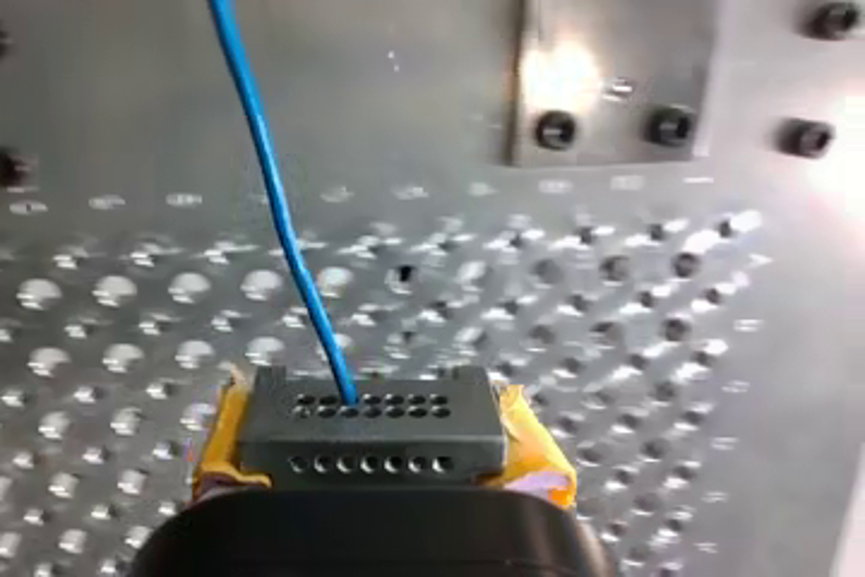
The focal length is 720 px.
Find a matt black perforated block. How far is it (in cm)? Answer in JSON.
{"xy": [421, 433], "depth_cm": 10.7}
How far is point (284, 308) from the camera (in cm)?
20.3
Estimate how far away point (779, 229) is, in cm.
20.7
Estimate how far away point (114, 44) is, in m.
0.177
